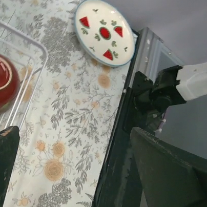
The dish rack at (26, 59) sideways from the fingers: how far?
10.7 cm left.

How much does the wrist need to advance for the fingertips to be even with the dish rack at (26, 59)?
About 27.4 cm.

